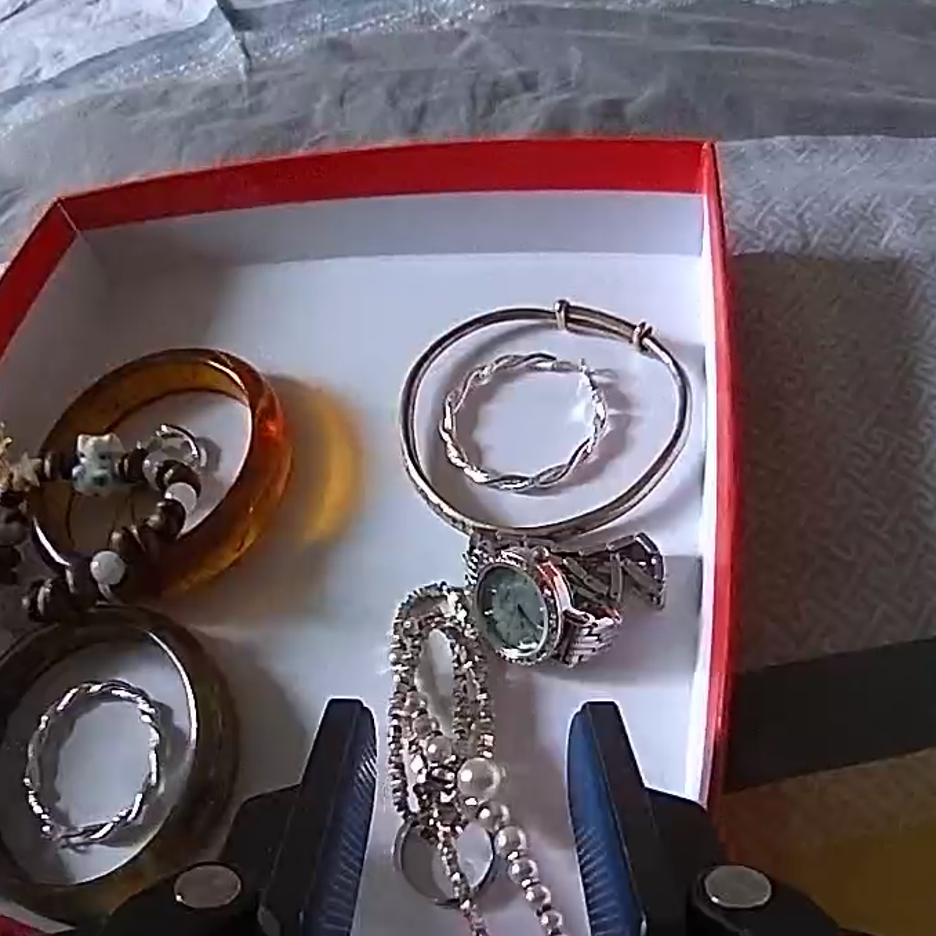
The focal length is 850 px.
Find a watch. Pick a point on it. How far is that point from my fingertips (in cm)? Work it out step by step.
Where the fingertips would meet: pixel (478, 743), depth ≈ 12.9 cm
Watch: pixel (547, 605), depth ≈ 16.7 cm
Ahead = object depth - fingertip depth = 16.7 - 12.9 = 3.8 cm
Right of the fingertips ≈ 1.4 cm
Down from the fingertips ≈ -1.7 cm
Distance = √(ahead² + right² + down²) = √(3.8² + 1.4² + (-1.7)²) = 4.4 cm
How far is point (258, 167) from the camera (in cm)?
22.6
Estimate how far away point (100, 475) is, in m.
0.207
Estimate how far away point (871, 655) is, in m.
0.152
